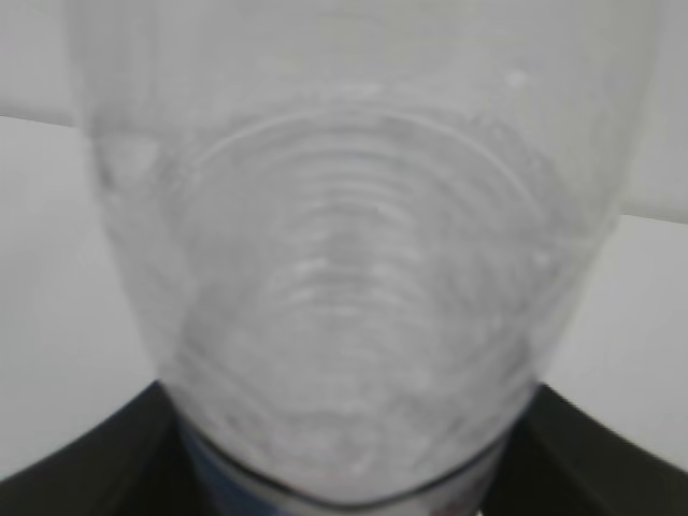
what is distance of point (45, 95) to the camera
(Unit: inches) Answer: 21.0
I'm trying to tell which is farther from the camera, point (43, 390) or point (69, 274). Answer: point (69, 274)
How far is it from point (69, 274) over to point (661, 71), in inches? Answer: 17.4
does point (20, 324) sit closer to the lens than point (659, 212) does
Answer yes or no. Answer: Yes.
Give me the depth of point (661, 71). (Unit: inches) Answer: 14.6
